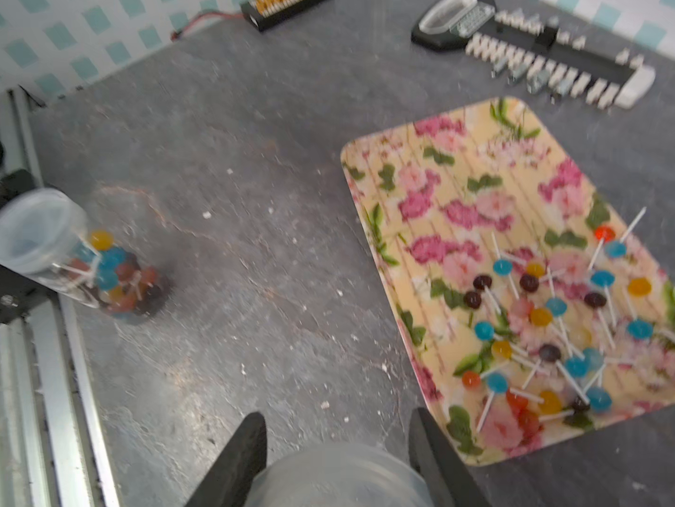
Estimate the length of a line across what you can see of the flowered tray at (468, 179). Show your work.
Real size ≈ 30.5 cm
Edge pixels: (477, 103), (595, 429)
Size in the image = √((595 − 477)² + (429 − 103)²) = 347 px
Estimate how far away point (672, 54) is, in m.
0.409
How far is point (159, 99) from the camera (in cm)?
45.6
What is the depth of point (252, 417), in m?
0.090
